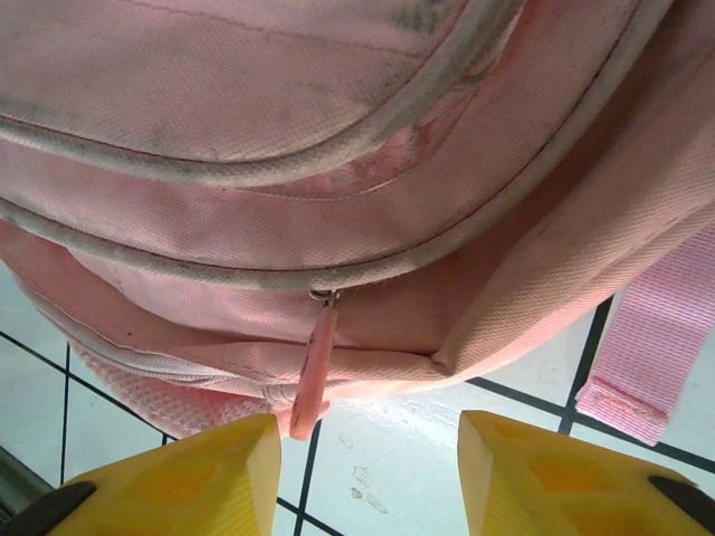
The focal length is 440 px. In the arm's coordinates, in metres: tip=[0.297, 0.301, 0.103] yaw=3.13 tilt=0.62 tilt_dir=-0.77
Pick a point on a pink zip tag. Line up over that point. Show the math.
Pink zip tag: at (317, 363)
Spot straight below the gripper: (407, 401)
Offset right in the image ~ -0.015 m
Offset up in the image ~ 0.013 m
Image right, in the arm's axes = (cos(yaw), sin(yaw)) = (cos(3.13), sin(3.13)) = (-1.000, 0.012)
Image up, in the arm's axes = (-sin(yaw), cos(yaw)) = (-0.012, -1.000)
Move = offset right * image right + offset up * image up = -0.015 * (-1.000, 0.012) + 0.013 * (-0.012, -1.000) = (0.015, -0.013) m
New position = tip + move = (0.297, 0.301) + (0.015, -0.013) = (0.312, 0.288) m
Length of the move = sqrt(0.015**2 + (-0.013)**2) = 0.01985 m
Lined up already (within 0.02 m)? 0.01985 < 0.02, so yes
